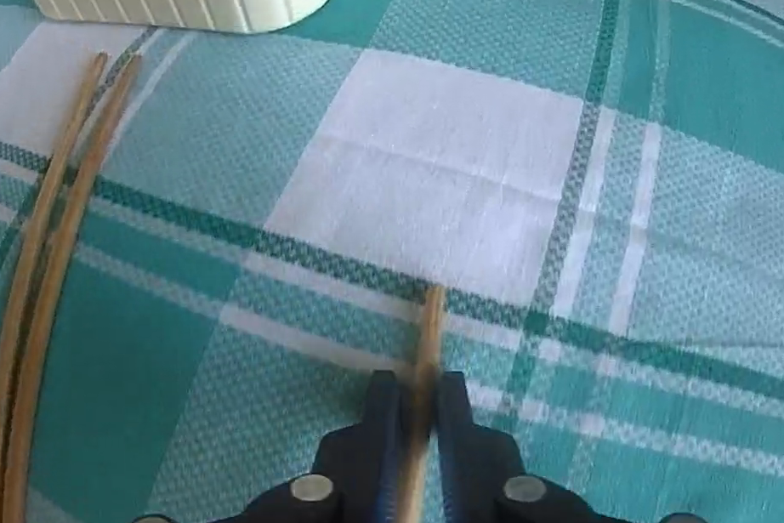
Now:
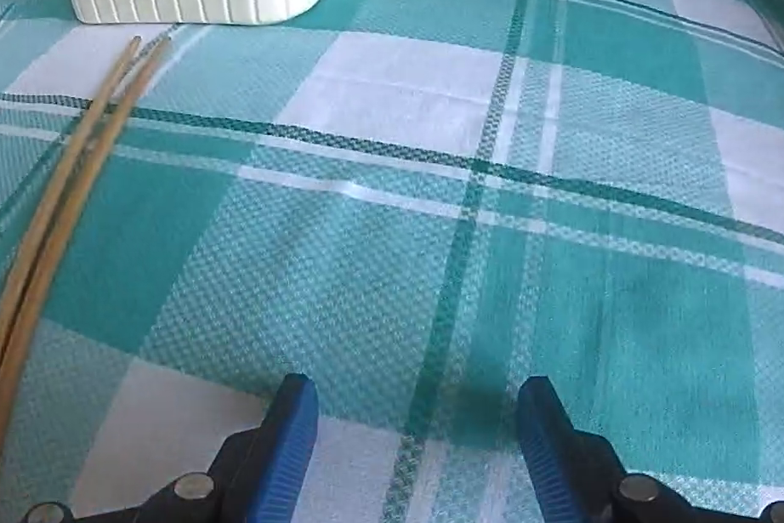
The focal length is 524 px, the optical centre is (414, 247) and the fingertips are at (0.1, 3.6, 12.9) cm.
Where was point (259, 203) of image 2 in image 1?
[247, 374]
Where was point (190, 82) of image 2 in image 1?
[163, 139]
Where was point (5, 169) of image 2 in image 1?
out of view
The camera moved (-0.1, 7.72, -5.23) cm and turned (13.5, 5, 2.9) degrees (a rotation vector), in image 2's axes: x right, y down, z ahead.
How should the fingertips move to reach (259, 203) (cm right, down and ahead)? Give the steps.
In image 1: (247, 374)
Lens distortion: small
Corrected for the turn = (247, 374) rotated by (-13.5, -5, -2.9) degrees = (187, 534)
Shift in y = 534 - 203 = 331 px
Pixels from centre = 534 - 247 = 287 px
Depth = (focal length · move down - pixels from centre · move ahead) / shift = (524 · 7.72 - 287 · (-5.23)) / 331 = (4045.28 - (-1501.01)) / 331 = 5546.29 / 331 = 16.8 cm
Right of the camera ≈ -5.1 cm
Down from the camera ≈ -1.5 cm
From the fingertips = (right, down, depth) - fingertips = (-5.1, -1.5, 16.8) - (0.1, 3.6, 12.9) = (-5.2, -5.1, 3.9) cm
Would the fingertips close on that exact spot? no
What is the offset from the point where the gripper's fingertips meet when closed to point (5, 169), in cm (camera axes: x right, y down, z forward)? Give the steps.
In image 1: out of view, so can't triangulate
Depth ≈ 17.0 cm
Right of the camera ≈ -17.3 cm
Down from the camera ≈ -3.3 cm
From the fingertips = (right, down, depth) - fingertips = (-17.3, -3.3, 17.0) - (0.1, 3.6, 12.9) = (-17.4, -6.9, 4.1) cm
Would the fingertips close on that exact spot? no
